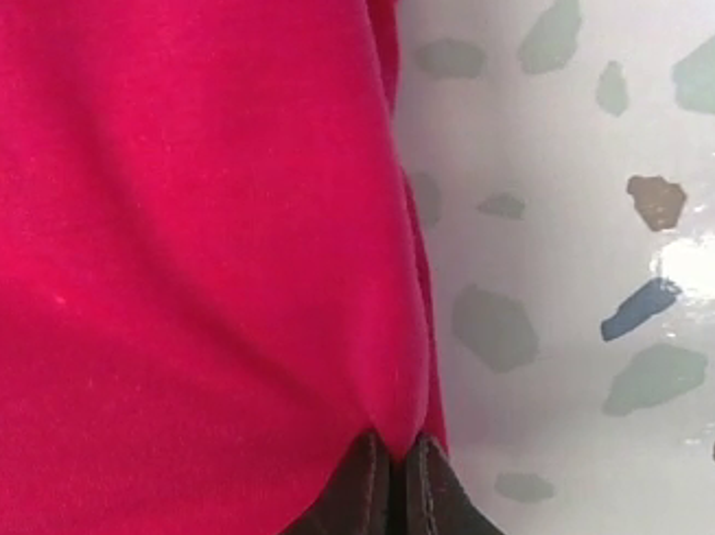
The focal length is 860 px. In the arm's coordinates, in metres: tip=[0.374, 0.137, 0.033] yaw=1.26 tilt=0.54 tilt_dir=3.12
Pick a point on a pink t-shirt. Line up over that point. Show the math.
Pink t-shirt: at (62, 276)
Going straight down, the gripper lands at: (414, 417)
Gap right in the image ≈ -0.061 m
Gap up in the image ≈ 0.028 m
Image right, in the arm's axes = (cos(yaw), sin(yaw)) = (cos(1.26), sin(1.26)) = (0.306, 0.952)
Image up, in the arm's axes = (-sin(yaw), cos(yaw)) = (-0.952, 0.306)
Move = gap right * image right + gap up * image up = -0.061 * (0.306, 0.952) + 0.028 * (-0.952, 0.306) = (-0.045, -0.050) m
Target = tip + move = (0.374, 0.137) + (-0.045, -0.050) = (0.329, 0.087) m
Length of the move = sqrt((-0.045)^2 + (-0.050)^2) = 0.067 m
Lined up before moving (within 0.02 m)? 0.067 >= 0.02, so no
